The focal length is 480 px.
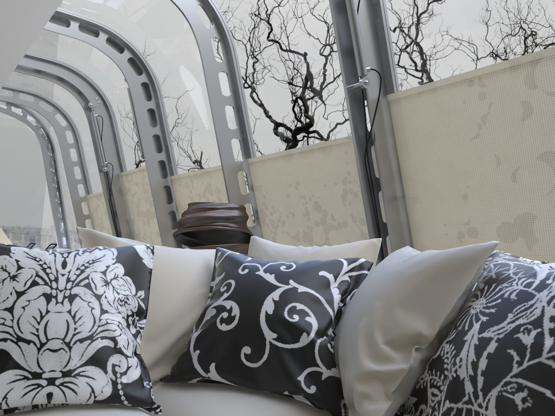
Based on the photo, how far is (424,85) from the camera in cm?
280

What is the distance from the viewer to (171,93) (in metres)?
5.25

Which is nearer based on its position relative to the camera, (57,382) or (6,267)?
(57,382)

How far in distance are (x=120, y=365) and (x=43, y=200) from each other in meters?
9.00

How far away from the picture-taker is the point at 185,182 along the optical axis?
526 centimetres

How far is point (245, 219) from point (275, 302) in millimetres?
1892

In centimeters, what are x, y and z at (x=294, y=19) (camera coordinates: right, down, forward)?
(13, -142, 361)

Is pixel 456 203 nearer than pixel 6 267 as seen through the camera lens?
No

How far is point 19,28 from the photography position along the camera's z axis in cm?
450

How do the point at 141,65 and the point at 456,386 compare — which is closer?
the point at 456,386

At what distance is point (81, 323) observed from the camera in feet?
4.10

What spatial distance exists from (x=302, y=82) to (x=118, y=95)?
3452 mm

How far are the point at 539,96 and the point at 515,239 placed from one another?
75cm

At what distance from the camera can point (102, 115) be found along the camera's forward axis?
6551 millimetres

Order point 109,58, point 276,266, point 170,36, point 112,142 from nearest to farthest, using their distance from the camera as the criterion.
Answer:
point 276,266 → point 170,36 → point 109,58 → point 112,142

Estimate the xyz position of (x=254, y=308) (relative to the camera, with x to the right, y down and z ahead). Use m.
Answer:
(-0.07, 0.30, 1.46)

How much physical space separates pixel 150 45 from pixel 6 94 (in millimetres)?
3926

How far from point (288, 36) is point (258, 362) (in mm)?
2910

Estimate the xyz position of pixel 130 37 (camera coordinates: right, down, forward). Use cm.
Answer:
(-157, -183, 516)

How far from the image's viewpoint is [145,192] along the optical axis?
20.1 ft

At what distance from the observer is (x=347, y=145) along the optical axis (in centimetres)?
336

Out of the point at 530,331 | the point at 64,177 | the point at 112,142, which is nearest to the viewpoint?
the point at 530,331

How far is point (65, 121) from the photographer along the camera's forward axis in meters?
8.00
